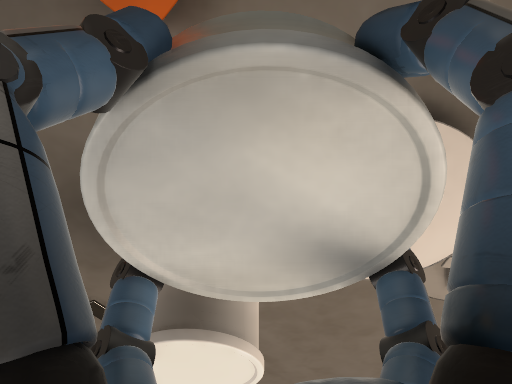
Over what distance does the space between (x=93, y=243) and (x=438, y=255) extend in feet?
1.149

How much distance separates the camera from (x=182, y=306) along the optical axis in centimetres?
28.2

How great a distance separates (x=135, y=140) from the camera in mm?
108

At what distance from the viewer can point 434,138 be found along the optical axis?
0.106 metres

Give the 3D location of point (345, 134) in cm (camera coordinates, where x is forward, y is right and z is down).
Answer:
(10.7, 2.4, -1.6)

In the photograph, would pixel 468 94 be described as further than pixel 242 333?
No

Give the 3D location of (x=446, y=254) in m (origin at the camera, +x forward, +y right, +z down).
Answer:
(0.375, 0.182, 0.060)

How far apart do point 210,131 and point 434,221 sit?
301 mm

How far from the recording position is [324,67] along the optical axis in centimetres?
9.1

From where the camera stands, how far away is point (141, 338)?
5.34 inches

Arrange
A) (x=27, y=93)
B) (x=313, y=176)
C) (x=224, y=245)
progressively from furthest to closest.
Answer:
1. (x=224, y=245)
2. (x=313, y=176)
3. (x=27, y=93)

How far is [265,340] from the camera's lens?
22.53 inches

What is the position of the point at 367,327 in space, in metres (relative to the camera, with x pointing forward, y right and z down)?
(0.539, 0.153, 0.186)

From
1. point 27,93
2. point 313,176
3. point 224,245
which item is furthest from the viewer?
point 224,245

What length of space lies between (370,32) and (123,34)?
6.3 centimetres

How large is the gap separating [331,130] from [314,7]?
17.0 centimetres

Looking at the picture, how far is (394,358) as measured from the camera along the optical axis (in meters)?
0.119

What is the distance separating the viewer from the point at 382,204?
0.127m

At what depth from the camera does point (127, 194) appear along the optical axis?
122mm

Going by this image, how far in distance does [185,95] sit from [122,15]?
0.025 meters

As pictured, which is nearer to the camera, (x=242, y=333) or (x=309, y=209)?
(x=309, y=209)
